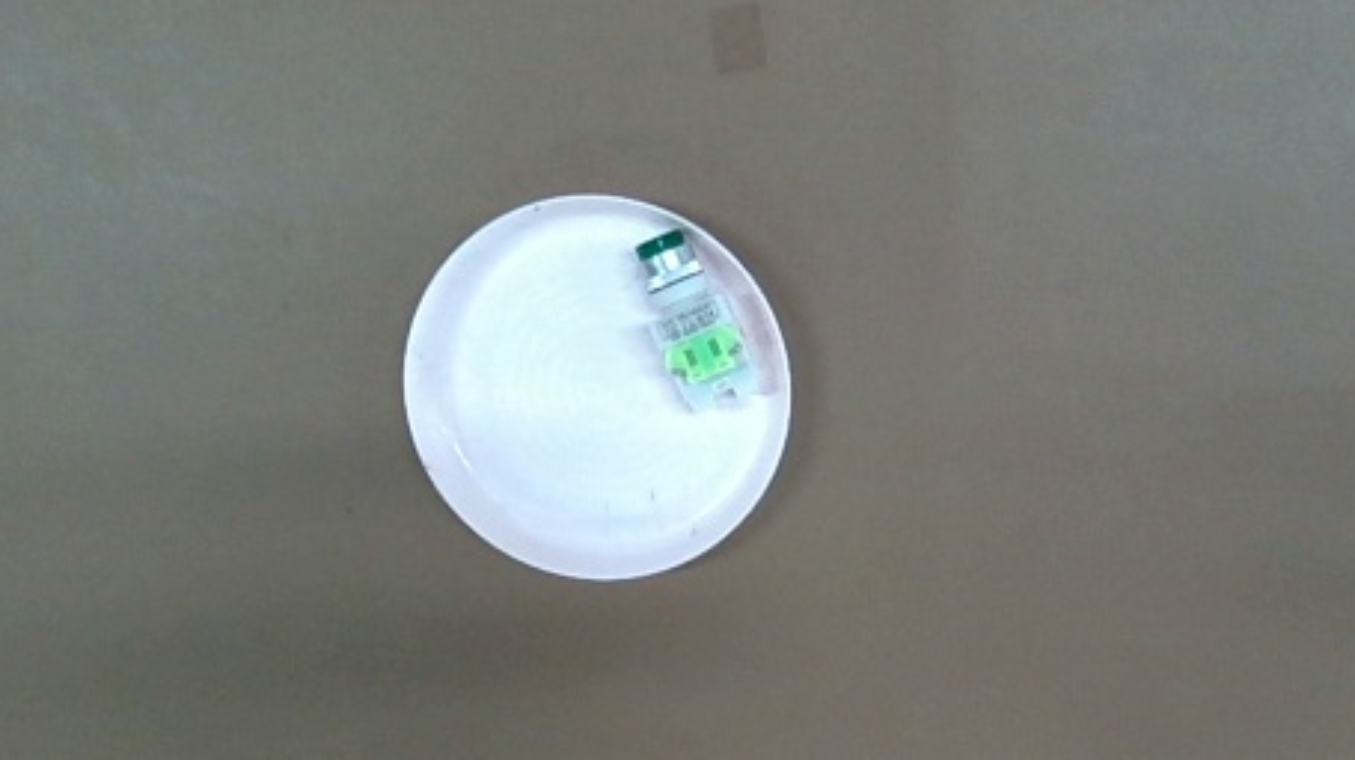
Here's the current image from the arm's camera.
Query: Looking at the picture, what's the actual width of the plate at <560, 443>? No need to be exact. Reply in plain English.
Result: Width-wise, the plate at <560, 443> comes in at 18 cm.
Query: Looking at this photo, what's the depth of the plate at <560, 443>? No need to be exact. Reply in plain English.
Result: The distance from the camera to the plate at <560, 443> comes out to 57 cm.
